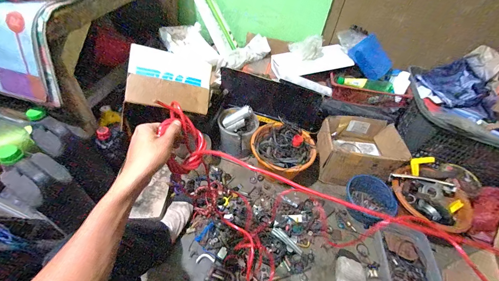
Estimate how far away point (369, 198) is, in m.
0.871
